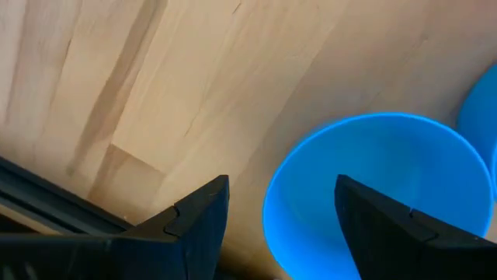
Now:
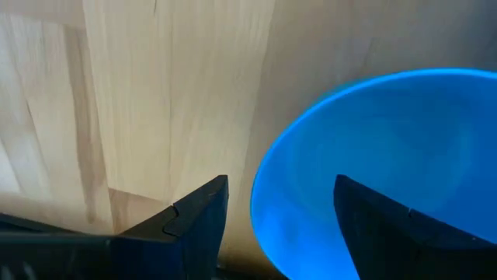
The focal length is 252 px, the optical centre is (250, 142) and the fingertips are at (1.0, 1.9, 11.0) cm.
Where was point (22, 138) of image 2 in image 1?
[43, 66]
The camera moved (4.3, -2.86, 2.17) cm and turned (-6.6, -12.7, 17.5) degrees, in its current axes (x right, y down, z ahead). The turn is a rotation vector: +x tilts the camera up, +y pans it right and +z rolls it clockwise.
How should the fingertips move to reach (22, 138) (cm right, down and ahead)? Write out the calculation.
In image 1: (43, 66)
Lens distortion: small
Corrected for the turn = (43, 66) rotated by (6.6, 12.7, -17.5) degrees = (104, 98)
Parallax in x = 104 - 22 = 82 px
Pixels from centre = 104 - 250 = -146 px
Depth = (focal length * move right - pixels from centre * move ahead) / parallax = (252 * 4.3 - (-146) * 2.17) / 82 = (1083.6 - (-316.82)) / 82 = 1400.42 / 82 = 17.1 cm
Right of the camera: about -15.7 cm
Down from the camera: about -0.3 cm
Offset = (right, down, depth) - fingertips = (-15.7, -0.3, 17.1) - (1.0, 1.9, 11.0) = (-16.7, -2.2, 6.1) cm
Between the fingers? no
